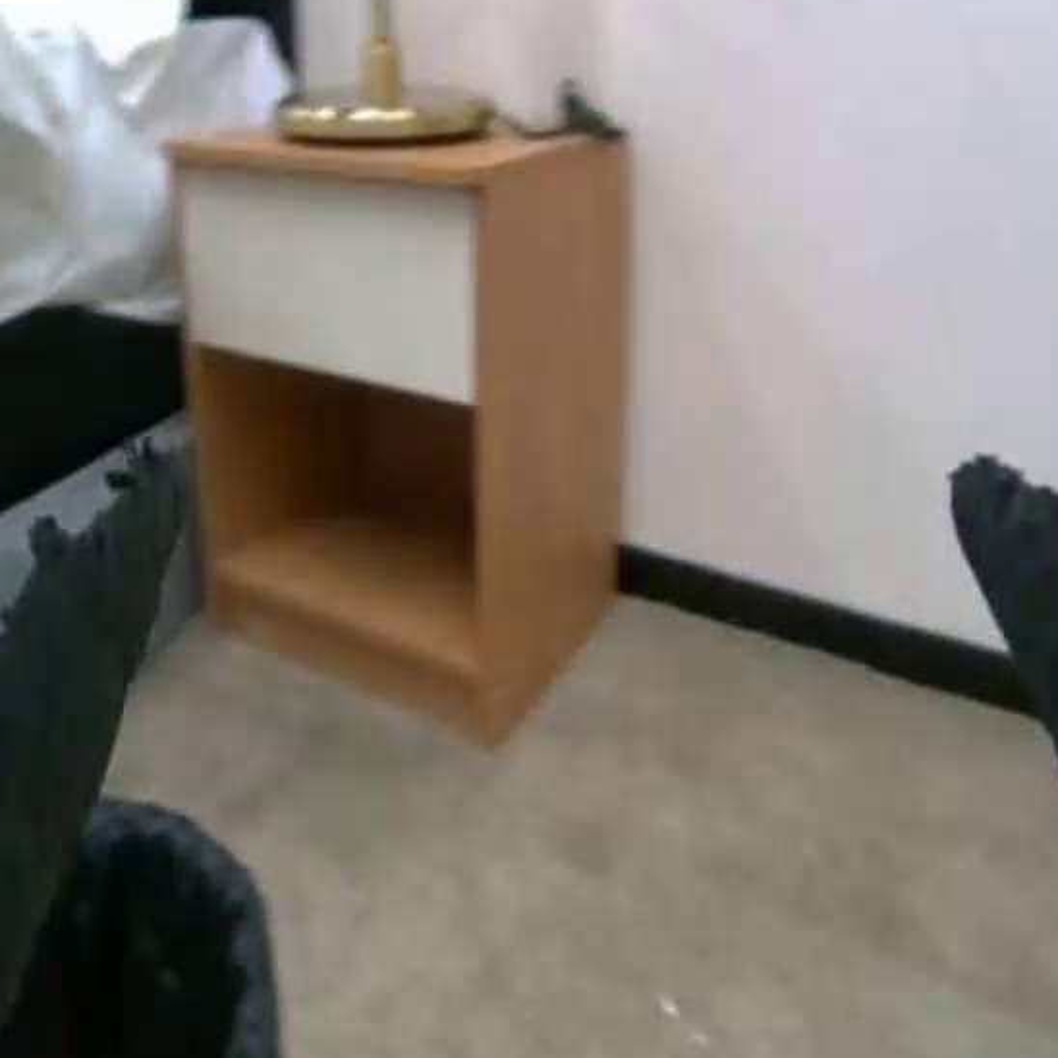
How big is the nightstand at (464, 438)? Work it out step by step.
True span ≈ 49.2 cm
Endpoints: (200, 435), (620, 441)
Span in the image = √((620 - 200)² + (441 - 435)²) = 420 px
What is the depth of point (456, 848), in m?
0.848
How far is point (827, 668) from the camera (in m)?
1.064
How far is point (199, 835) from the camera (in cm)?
43.2
